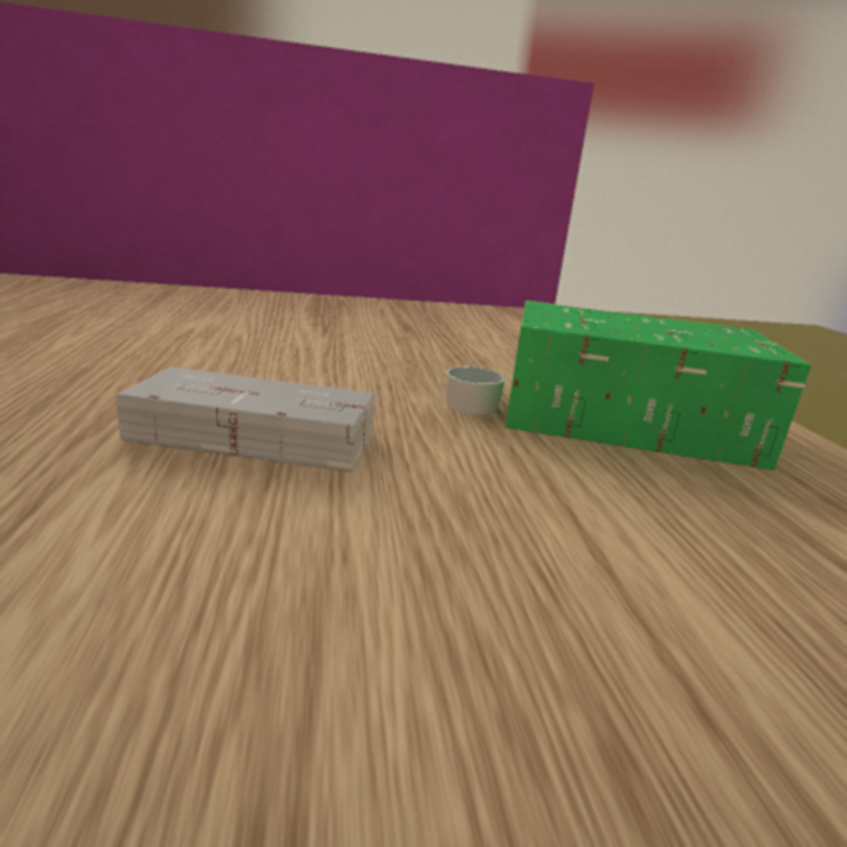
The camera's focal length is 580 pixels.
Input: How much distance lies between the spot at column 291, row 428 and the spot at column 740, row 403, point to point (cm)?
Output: 24.8 cm
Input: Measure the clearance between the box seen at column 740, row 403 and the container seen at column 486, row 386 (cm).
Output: 0.5 cm
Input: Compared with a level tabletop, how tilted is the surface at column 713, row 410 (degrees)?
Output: 90 deg
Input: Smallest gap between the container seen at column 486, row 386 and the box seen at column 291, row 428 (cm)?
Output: 7.0 cm
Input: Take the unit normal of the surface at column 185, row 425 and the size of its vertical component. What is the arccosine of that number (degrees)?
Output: 90 deg
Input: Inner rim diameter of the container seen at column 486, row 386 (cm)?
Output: 3.7 cm
